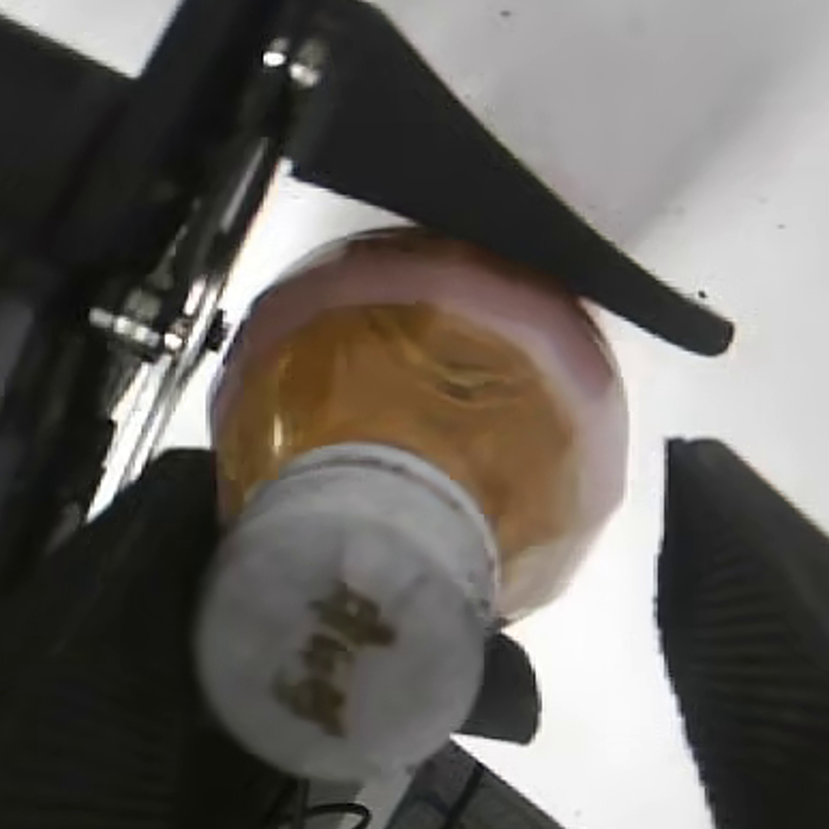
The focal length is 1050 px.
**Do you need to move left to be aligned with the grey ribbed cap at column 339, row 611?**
Yes.

